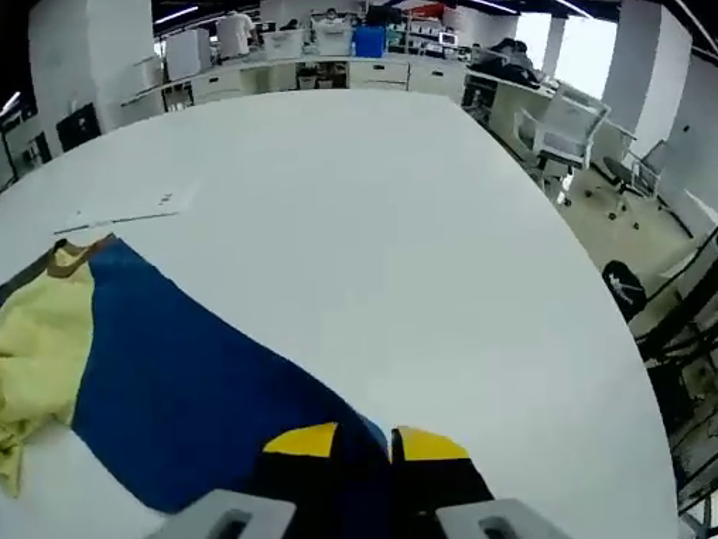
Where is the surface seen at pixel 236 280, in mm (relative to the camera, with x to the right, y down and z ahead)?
(-95, 8, 219)

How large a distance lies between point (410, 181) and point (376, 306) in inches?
7.39

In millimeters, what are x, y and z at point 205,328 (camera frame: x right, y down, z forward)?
(-105, 39, 181)

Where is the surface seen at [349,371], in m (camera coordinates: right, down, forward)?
(-0.005, 0.060, 0.170)

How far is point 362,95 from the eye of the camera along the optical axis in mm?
660

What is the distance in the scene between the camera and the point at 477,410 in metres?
0.15

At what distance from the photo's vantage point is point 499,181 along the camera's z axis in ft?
1.16

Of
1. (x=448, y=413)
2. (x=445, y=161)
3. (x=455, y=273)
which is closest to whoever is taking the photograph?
(x=448, y=413)

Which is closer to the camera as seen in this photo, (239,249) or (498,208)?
(239,249)

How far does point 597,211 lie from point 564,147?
0.84 m

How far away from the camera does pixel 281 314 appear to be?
0.20 metres

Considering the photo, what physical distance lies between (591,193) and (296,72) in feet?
13.43

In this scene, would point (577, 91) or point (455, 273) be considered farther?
point (577, 91)

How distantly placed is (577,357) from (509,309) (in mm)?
68

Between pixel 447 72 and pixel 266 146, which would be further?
pixel 447 72

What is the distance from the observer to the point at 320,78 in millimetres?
3790

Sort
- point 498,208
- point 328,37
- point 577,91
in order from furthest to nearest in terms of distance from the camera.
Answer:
1. point 328,37
2. point 577,91
3. point 498,208

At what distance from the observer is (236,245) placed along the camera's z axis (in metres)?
0.25

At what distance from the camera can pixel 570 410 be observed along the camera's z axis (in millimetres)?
144

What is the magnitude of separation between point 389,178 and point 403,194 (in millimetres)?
38

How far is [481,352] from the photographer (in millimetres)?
179

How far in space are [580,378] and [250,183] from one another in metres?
0.38

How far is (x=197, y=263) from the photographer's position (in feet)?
0.76
